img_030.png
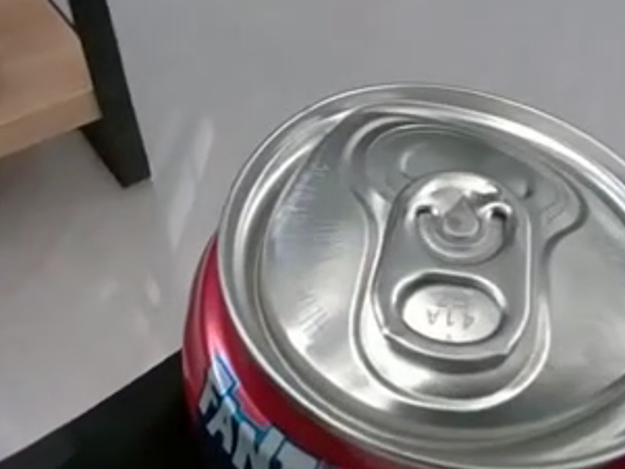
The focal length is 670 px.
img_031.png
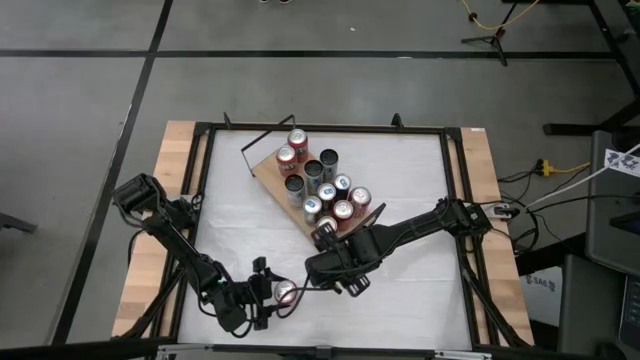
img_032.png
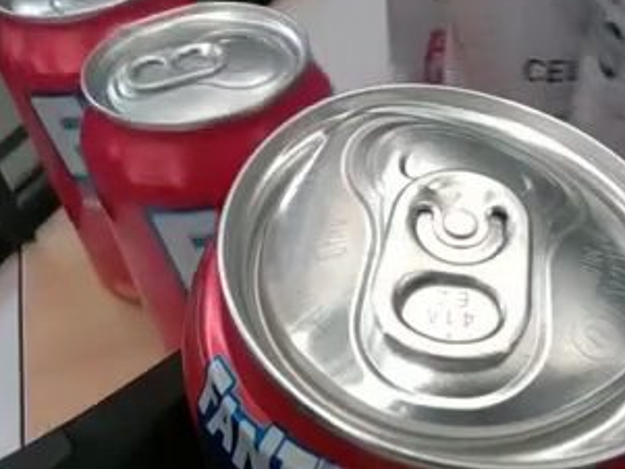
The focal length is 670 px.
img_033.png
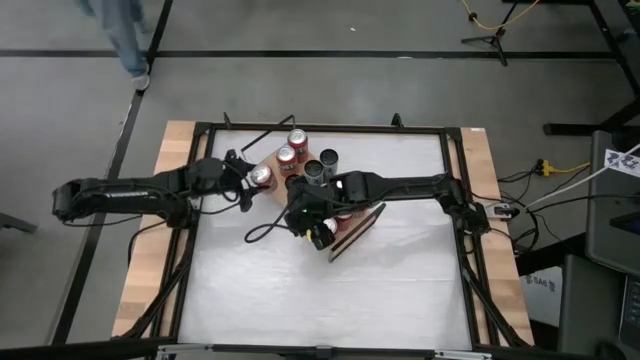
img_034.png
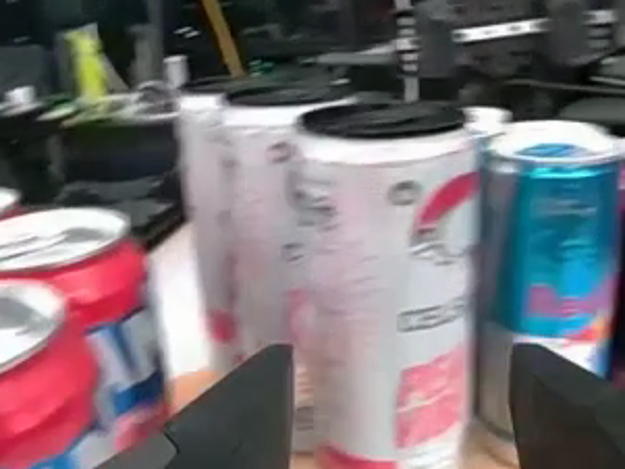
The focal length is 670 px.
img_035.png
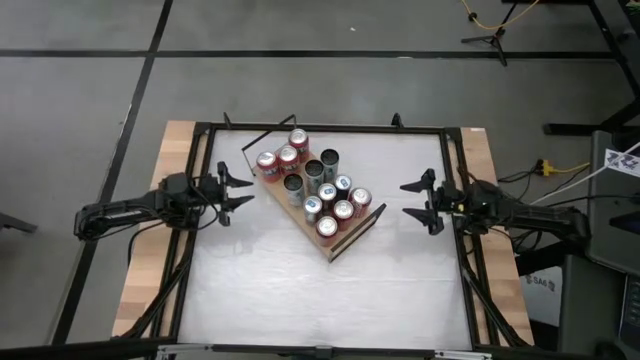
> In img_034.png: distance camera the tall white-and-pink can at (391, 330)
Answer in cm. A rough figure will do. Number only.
21
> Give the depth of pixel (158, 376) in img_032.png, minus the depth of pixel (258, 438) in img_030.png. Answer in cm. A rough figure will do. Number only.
2
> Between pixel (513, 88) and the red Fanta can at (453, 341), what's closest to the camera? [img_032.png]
red Fanta can at (453, 341)
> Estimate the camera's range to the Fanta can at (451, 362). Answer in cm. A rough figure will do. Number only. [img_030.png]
7
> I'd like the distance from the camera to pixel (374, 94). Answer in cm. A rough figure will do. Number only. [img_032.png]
9
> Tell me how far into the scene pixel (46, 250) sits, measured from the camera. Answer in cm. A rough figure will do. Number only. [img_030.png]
23
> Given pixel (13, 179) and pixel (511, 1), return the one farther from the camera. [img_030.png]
pixel (511, 1)
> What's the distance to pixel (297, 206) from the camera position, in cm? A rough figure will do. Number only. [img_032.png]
8
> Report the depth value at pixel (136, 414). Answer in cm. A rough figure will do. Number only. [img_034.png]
22
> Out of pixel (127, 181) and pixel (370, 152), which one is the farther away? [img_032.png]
pixel (127, 181)
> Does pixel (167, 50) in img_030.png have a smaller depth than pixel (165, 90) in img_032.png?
No.
